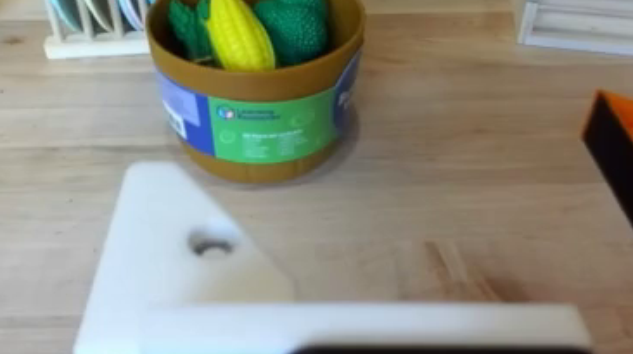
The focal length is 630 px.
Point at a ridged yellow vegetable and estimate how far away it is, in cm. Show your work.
Pixel: (237, 33)
Endpoints: (212, 40), (260, 24)
Size in pixels = sqrt((260 - 212)**2 + (40 - 24)**2) = 51 px
True size ~ 3.1 cm
Depth = focal length * true size / size in pixels = 630 * 3.1 / 51 = 38.3 cm
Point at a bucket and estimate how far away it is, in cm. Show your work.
Pixel: (256, 121)
Endpoints: (158, 75), (355, 75)
Size in pixels = 355 - 158 = 197 px
True size ~ 11.8 cm
Depth = focal length * true size / size in pixels = 630 * 11.8 / 197 = 37.7 cm
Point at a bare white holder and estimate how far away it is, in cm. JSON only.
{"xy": [87, 44], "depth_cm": 53.8}
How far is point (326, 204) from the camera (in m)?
0.399
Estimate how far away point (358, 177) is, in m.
0.419
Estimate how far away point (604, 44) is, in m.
0.532
